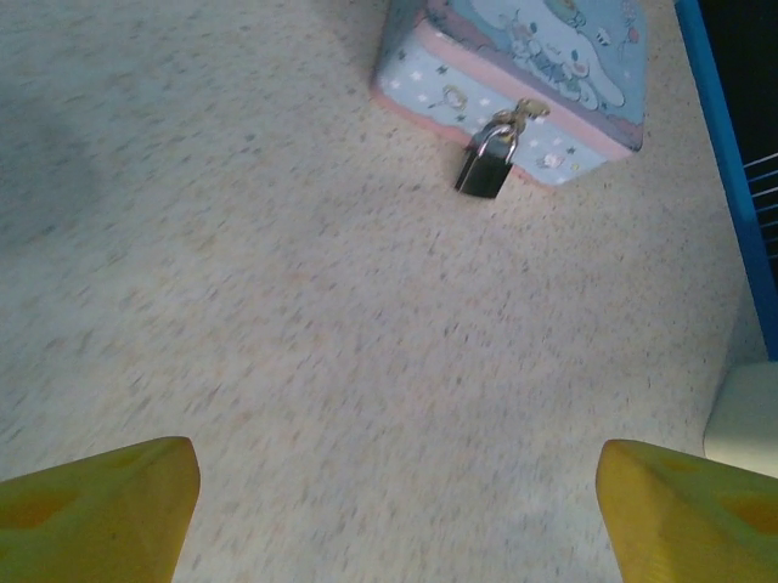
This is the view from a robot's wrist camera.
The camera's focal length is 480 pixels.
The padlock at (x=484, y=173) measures 3.2cm across.
